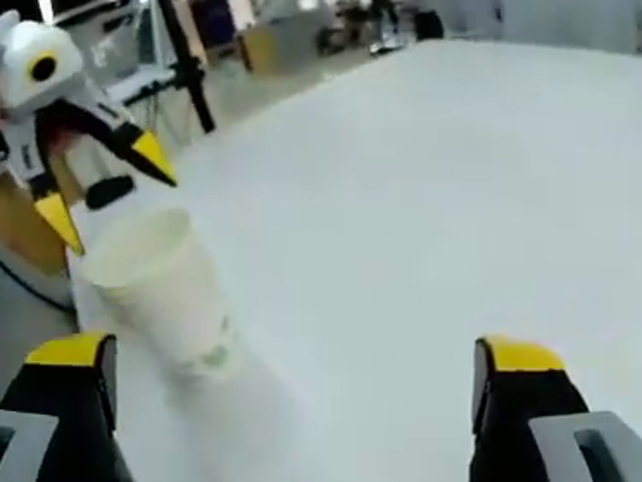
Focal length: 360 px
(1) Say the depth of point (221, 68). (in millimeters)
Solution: 5627 mm
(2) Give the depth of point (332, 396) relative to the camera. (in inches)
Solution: 8.7 in
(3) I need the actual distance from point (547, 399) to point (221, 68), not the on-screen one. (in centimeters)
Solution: 654.5 cm
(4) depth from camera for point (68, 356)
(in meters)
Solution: 0.082 m
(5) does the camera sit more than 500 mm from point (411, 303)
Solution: no
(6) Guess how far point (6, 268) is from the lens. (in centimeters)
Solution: 27.3 cm
